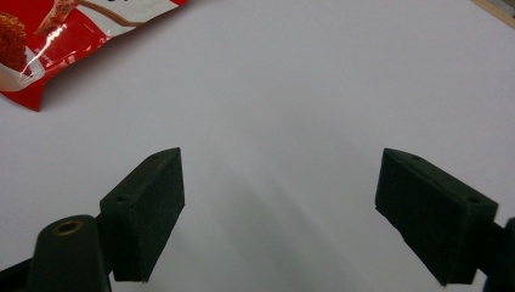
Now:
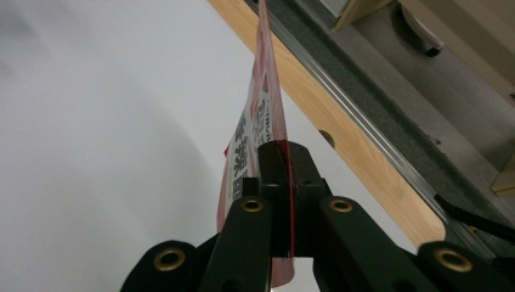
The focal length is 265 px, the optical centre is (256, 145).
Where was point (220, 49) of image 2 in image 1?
out of view
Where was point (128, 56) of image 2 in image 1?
out of view
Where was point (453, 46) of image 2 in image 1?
out of view
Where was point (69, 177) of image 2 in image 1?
[257, 153]
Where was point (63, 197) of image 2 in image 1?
[259, 197]
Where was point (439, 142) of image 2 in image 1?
out of view
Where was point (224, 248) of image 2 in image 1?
on the gripper
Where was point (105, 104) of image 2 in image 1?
[274, 34]
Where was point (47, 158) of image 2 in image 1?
[207, 118]
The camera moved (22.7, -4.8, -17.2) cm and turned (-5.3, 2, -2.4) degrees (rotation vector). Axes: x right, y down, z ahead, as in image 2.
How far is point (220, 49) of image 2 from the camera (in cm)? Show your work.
In image 1: out of view, so can't triangulate
Estimated depth ≈ 46.2 cm
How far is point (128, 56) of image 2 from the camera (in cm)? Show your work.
In image 1: out of view, so can't triangulate
Estimated depth ≈ 41.4 cm
